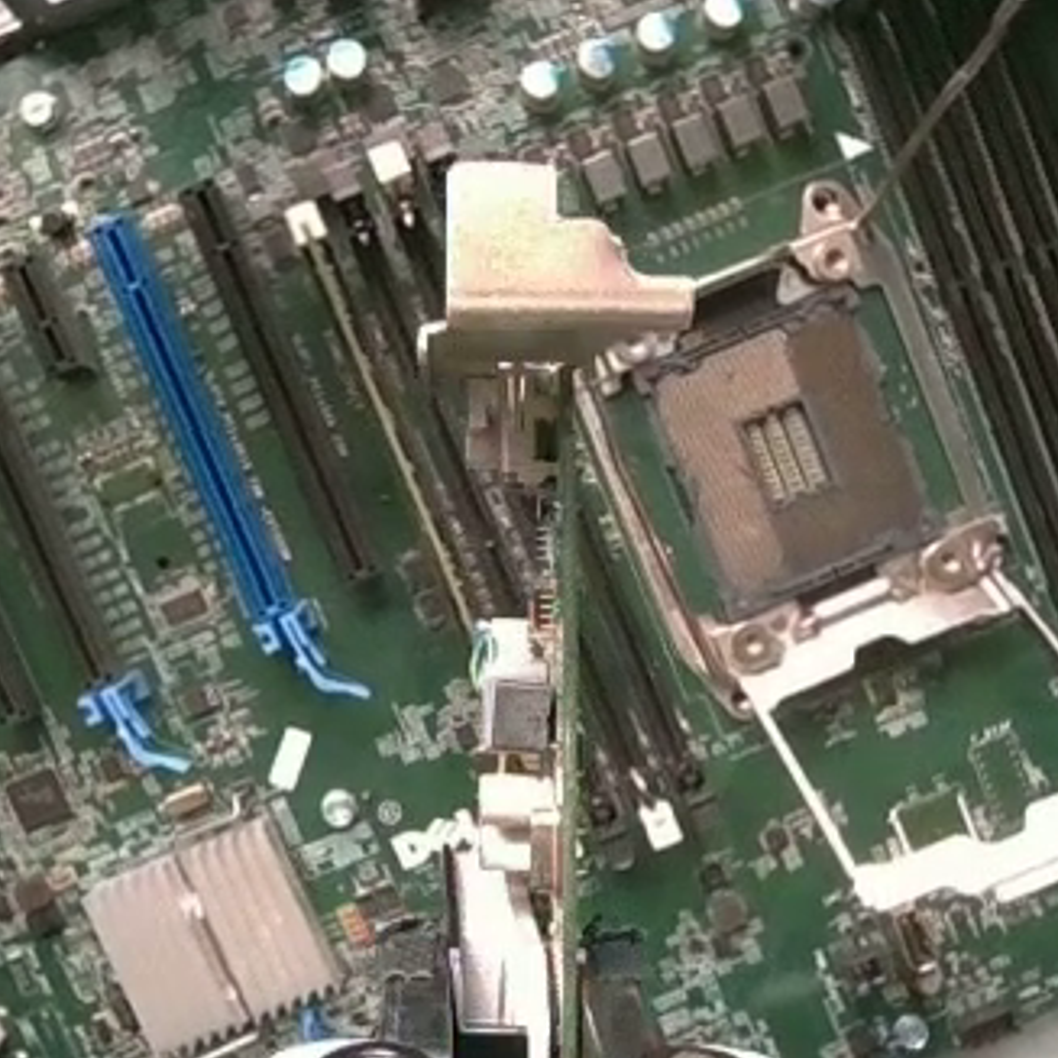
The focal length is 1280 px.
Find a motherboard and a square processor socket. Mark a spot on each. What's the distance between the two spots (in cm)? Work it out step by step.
Motherboard: pixel (98, 512), depth ≈ 27.9 cm
Square processor socket: pixel (787, 454), depth ≈ 27.8 cm
Offset in the image plane ≈ 15.1 cm
Depth offset = 27.9 − 27.8 = 0.1 cm
Distance = √(offset in the image plane² + depth offset²) = √(15.1² + 0.1²) = 15.1 cm
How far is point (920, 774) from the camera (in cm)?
28.7
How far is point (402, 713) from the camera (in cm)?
28.3
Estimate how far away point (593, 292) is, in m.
0.124
